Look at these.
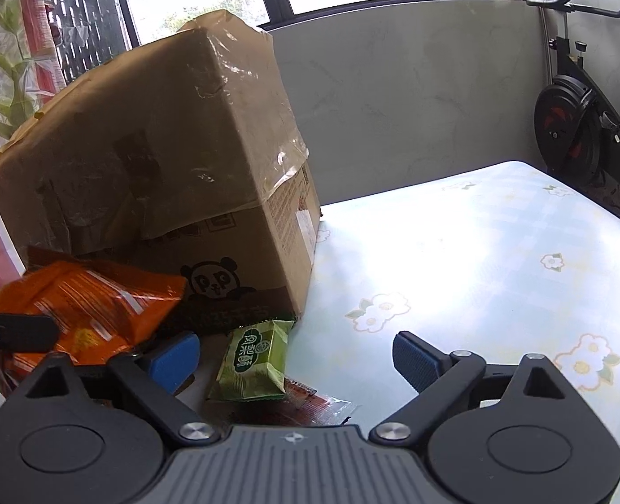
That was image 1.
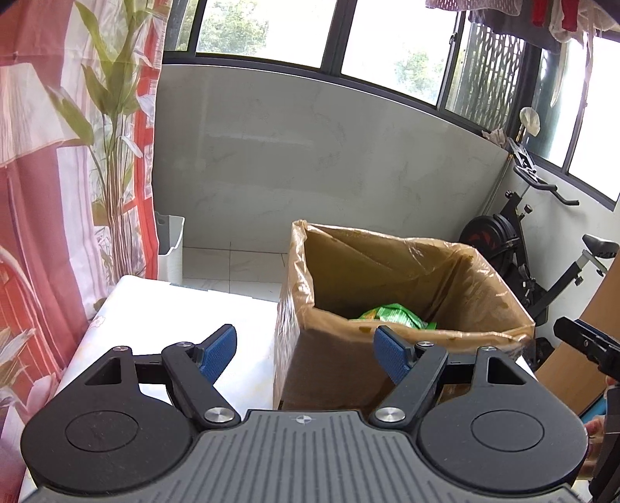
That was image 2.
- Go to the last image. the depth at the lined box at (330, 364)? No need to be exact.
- 25 cm
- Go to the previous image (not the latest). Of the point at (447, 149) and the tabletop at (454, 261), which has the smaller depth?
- The tabletop at (454, 261)
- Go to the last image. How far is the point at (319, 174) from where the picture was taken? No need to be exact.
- 149 cm
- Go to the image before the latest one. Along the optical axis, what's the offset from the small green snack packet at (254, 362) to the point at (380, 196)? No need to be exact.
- 25 cm
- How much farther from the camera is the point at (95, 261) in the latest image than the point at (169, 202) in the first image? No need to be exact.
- 26 cm
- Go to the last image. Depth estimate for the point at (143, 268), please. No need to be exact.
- 70 cm
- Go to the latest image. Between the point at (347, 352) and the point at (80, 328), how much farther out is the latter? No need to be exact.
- 17 cm
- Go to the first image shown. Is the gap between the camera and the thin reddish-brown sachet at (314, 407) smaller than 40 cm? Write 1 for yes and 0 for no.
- 1
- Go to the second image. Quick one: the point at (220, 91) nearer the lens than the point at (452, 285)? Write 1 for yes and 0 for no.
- 0
